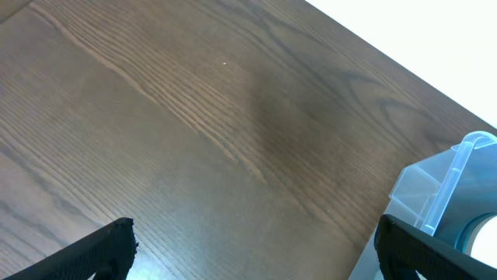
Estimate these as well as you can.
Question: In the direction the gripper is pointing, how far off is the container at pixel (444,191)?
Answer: 6.5 in.

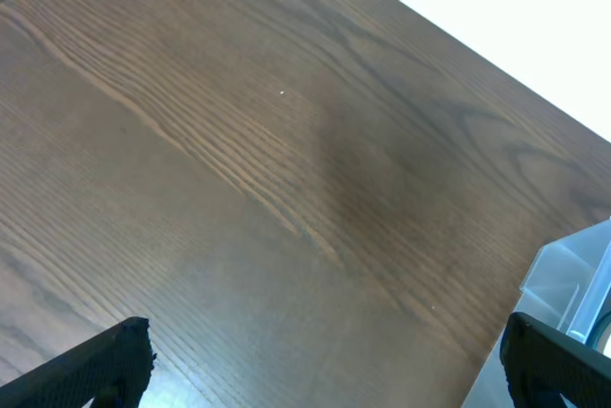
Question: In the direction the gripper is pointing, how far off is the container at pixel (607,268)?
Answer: 6.6 in.

